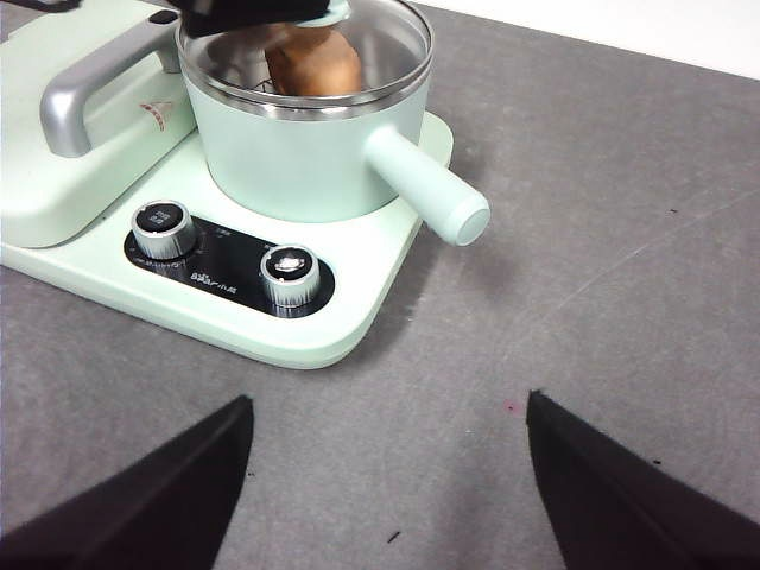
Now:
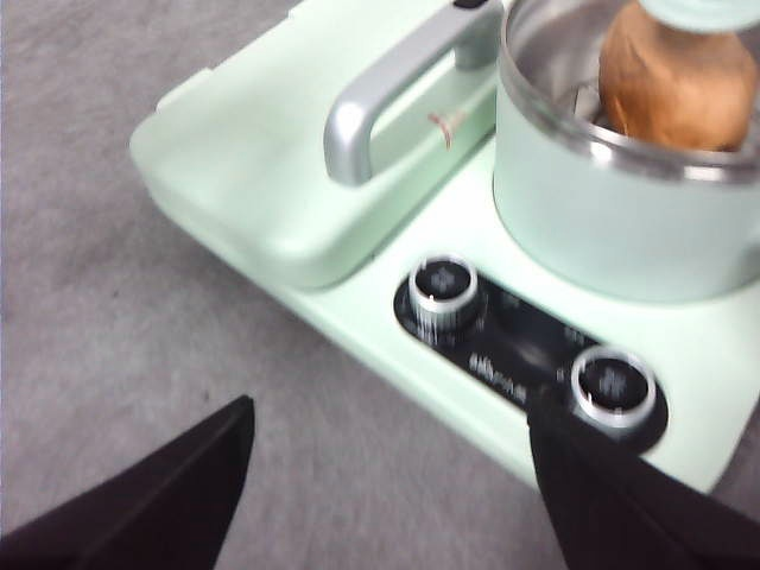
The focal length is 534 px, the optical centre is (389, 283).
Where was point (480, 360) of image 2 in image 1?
[199, 276]
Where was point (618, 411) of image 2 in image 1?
[296, 280]
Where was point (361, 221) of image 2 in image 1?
[86, 183]
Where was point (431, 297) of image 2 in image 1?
[153, 233]
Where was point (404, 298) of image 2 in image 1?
[133, 243]
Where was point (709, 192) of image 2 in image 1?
[318, 124]
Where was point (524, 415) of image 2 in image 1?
[237, 305]
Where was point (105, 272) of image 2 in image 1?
out of view
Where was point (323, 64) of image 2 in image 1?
[43, 72]
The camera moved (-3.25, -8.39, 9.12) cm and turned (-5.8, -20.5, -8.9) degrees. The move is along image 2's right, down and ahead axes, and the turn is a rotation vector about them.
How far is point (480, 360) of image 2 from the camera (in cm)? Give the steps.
In image 1: (199, 276)
Lens distortion: small
Corrected for the turn = (199, 276) rotated by (5.8, 20.5, 8.9) degrees = (404, 210)
Parallax in y = 210 − 360 = -150 px
Pixels from centre = 210 − 283 = -73 px
Depth = (focal length × move down − pixels from centre × move ahead) / parallax = (534 × (-8.39) − (-73) × 9.12) / (-150) = (-4480.26 − (-665.76)) / (-150) = -3814.5 / (-150) = 25.4 cm
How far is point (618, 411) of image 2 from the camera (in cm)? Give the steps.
In image 1: (296, 280)
Lens distortion: small
Corrected for the turn = (296, 280) rotated by (5.8, 20.5, 8.9) degrees = (494, 226)
Parallax in y = 226 − 411 = -185 px
Pixels from centre = 226 − 283 = -57 px
Depth = (focal length × move down − pixels from centre × move ahead) / parallax = (534 × (-8.39) − (-57) × 9.12) / (-185) = (-4480.26 − (-519.84)) / (-185) = -3960.42 / (-185) = 21.4 cm
